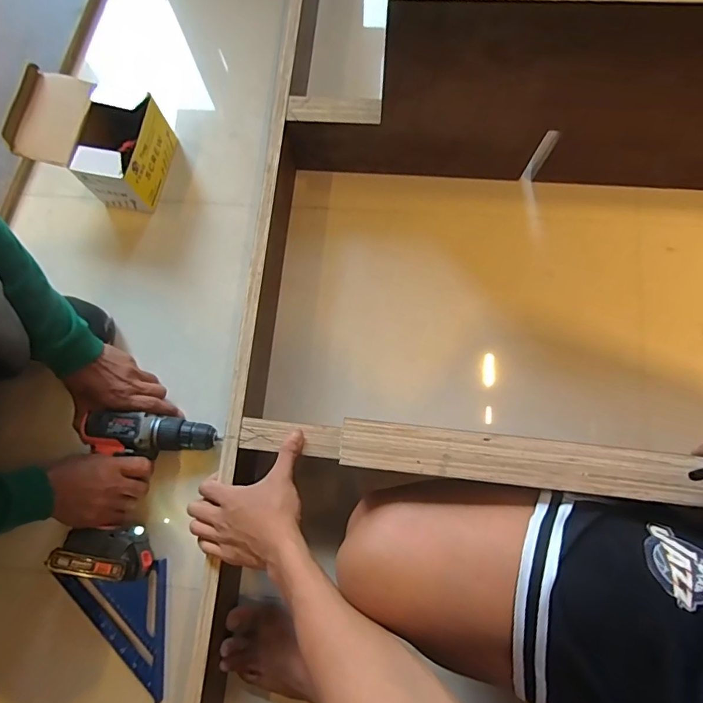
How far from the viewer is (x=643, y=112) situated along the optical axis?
58.0cm

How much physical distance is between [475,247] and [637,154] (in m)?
0.24

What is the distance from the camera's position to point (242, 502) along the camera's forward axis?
0.48m

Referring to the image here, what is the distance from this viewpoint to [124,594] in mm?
608

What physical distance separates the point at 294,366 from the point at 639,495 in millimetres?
458

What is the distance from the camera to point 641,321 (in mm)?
693

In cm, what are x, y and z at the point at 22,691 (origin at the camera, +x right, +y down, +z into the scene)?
(-43.6, 45.0, 55.0)

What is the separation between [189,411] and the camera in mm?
668

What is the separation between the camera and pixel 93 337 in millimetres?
613

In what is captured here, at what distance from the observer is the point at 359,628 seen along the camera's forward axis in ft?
1.09

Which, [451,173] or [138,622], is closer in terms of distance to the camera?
[138,622]

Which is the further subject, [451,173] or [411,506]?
[451,173]

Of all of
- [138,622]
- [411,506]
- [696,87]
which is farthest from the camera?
[138,622]

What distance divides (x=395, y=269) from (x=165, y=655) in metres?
0.66

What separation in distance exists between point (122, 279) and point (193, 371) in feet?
0.65

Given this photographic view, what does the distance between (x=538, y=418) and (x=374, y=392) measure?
0.23m

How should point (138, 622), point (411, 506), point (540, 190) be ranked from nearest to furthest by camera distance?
point (411, 506) < point (138, 622) < point (540, 190)

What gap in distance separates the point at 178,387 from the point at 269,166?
1.163ft

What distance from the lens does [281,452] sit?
0.52 m

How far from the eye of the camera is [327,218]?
0.75 meters

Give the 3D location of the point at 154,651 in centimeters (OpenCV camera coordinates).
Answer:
(-27.1, 41.2, 58.2)

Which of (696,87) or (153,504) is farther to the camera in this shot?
(153,504)

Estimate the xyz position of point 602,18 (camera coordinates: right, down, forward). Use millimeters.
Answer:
(246, -327, 466)
